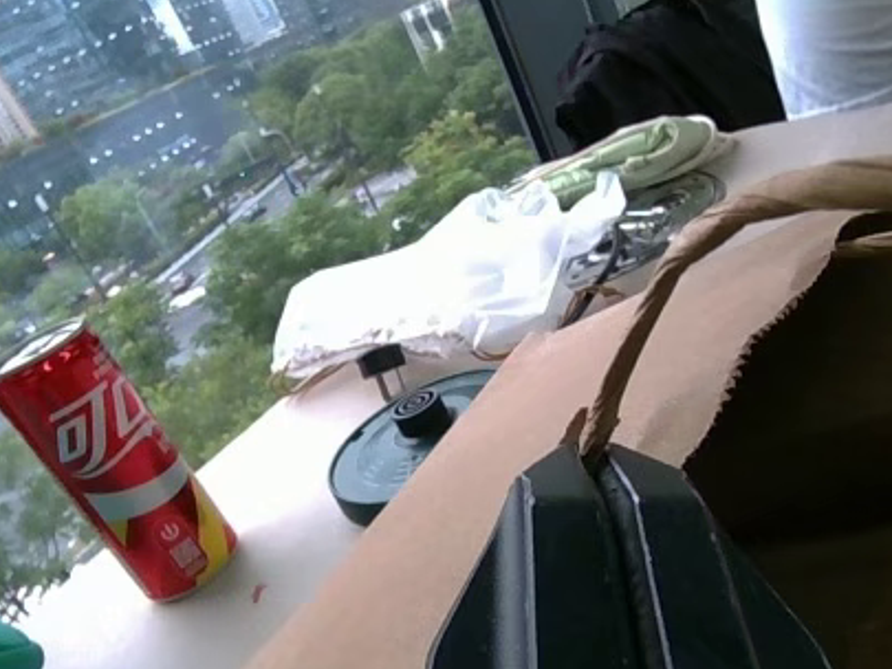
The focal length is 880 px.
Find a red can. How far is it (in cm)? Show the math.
Location: (60, 388)
Endpoints: (25, 344), (210, 577)
Span in the image = sqrt((210 - 25)**2 + (577 - 344)**2) = 298 px
Physical span ~ 15.0 cm
Depth = focal length * physical span / span in the image = 880 * 15.0 / 298 = 44.3 cm
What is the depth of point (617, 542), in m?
0.075
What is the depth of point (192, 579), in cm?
46.8
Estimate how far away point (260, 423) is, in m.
0.641
